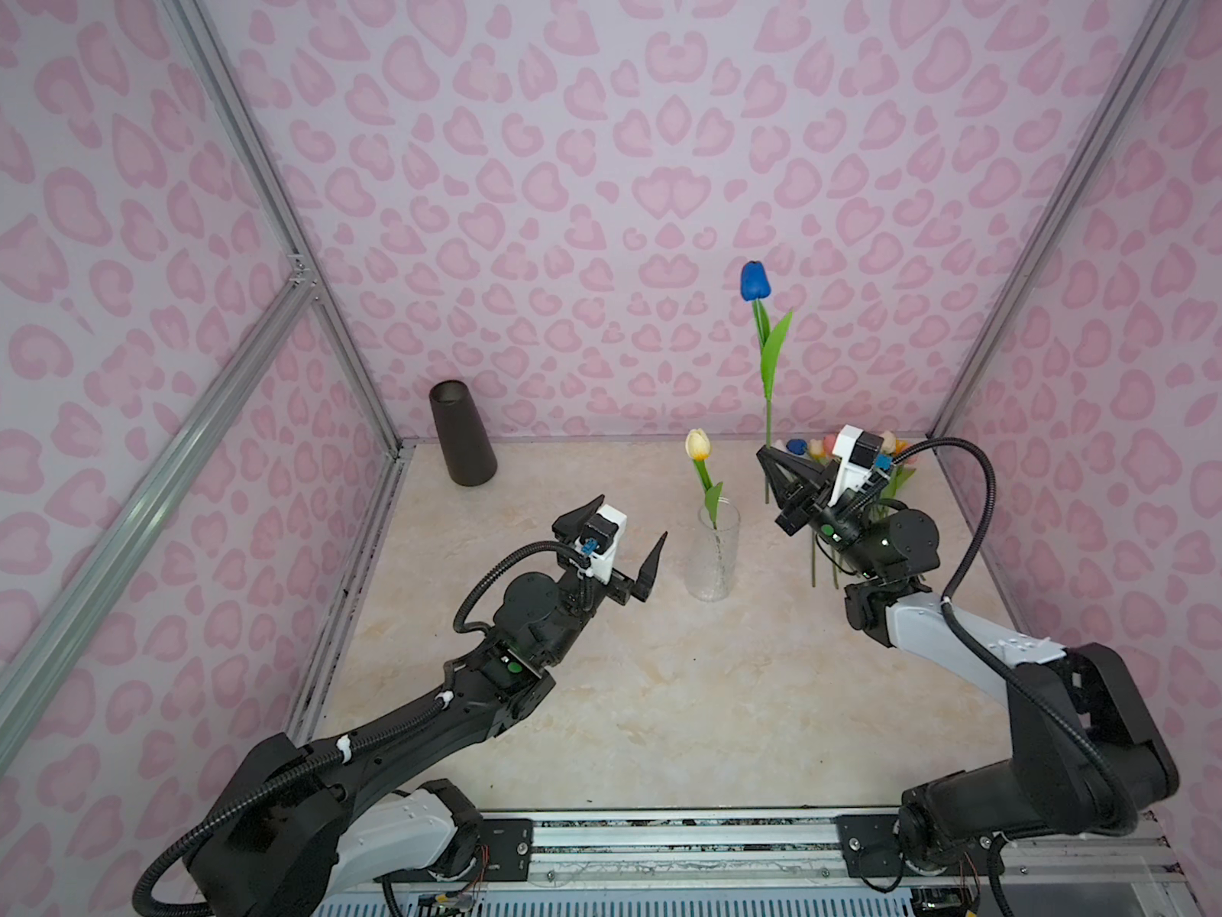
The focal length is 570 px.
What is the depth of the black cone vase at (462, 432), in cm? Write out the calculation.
Edge pixels: (446, 378), (478, 486)
Real size ≈ 22.5 cm
Size in pixels = √((478 − 446)² + (486 − 378)²) = 113 px
Distance from the camera = focal length × real size ÷ size in pixels = 570 × 22.5 ÷ 113 = 113.5 cm
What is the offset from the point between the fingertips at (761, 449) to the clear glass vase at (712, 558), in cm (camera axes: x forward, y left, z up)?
16.6, 4.0, -16.0
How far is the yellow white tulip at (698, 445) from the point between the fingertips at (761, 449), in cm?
10.0
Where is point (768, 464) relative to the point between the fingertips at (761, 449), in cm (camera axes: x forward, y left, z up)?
-0.2, -0.8, -1.9
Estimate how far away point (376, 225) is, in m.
0.905
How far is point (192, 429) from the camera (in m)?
0.695
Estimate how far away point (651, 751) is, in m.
0.833
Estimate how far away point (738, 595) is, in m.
0.994
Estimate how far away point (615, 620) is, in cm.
96.4
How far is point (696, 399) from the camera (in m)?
1.187
